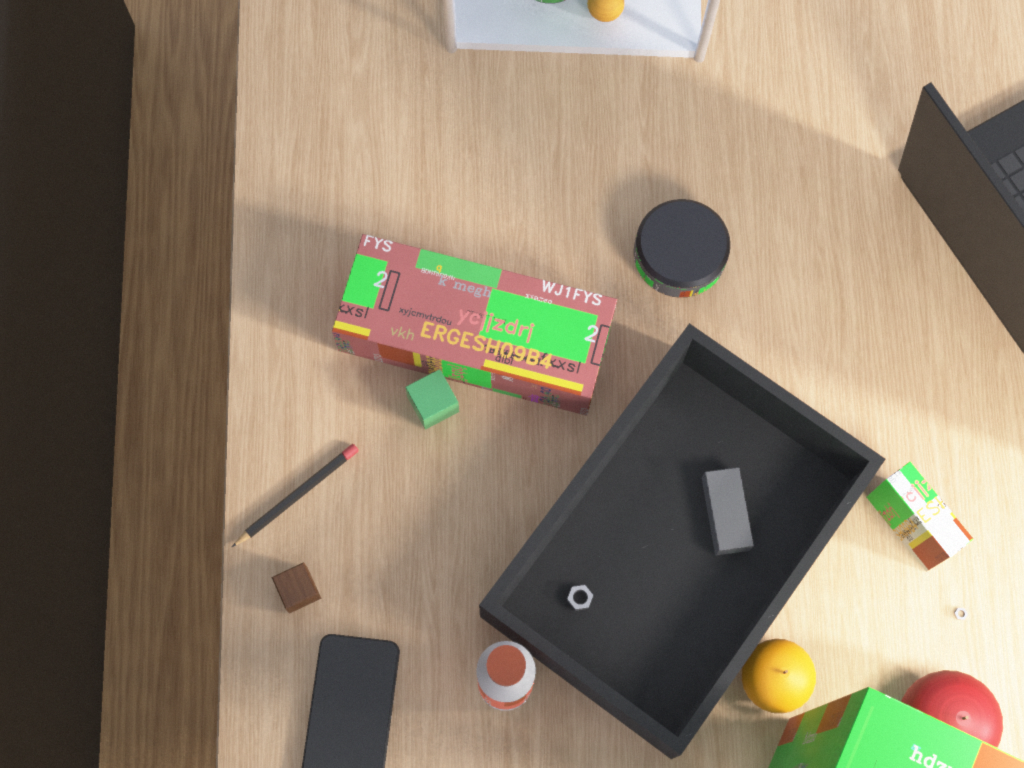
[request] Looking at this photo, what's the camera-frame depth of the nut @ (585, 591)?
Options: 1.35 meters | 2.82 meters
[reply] 1.35 meters
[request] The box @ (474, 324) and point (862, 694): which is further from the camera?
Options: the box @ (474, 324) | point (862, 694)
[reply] the box @ (474, 324)
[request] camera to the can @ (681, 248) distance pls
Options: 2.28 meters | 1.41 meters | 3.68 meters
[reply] 1.41 meters
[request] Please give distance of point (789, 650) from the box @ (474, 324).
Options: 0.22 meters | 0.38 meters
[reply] 0.38 meters
